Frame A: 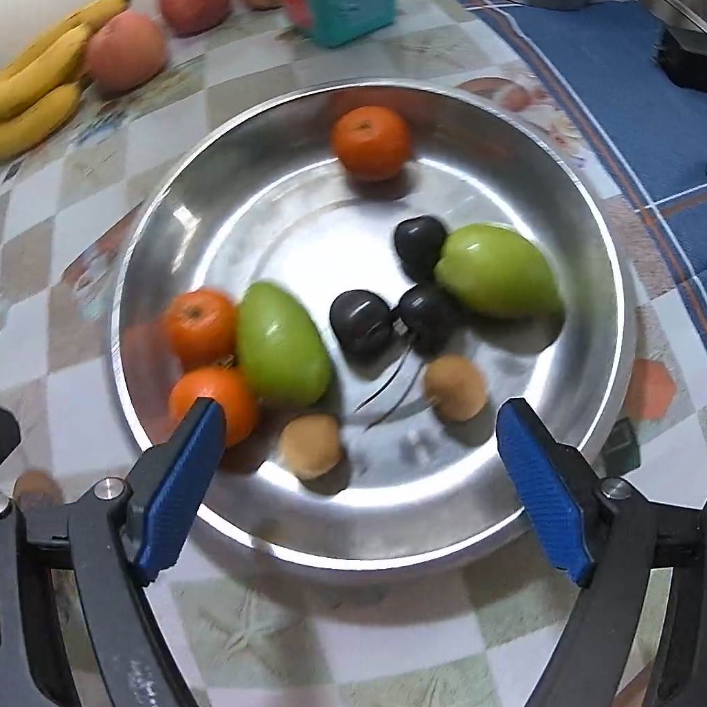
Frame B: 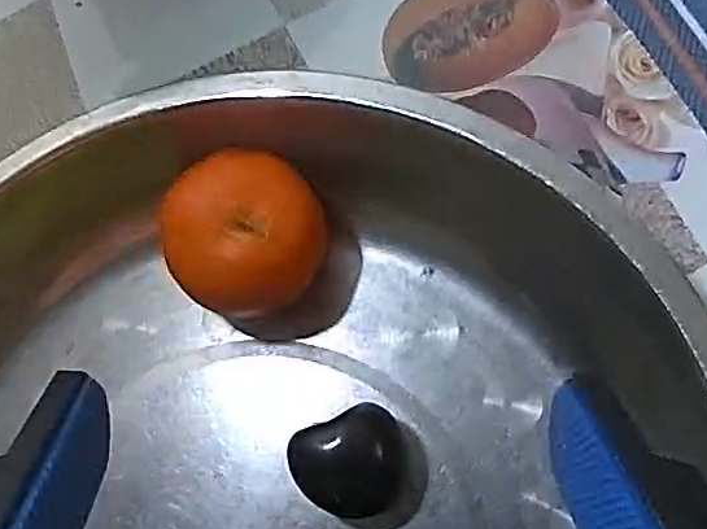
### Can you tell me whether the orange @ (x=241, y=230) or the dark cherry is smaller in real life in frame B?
The dark cherry.

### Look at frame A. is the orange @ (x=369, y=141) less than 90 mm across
Yes.

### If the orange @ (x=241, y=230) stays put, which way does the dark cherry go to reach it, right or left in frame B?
Left.

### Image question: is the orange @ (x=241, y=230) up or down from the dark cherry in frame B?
Up.

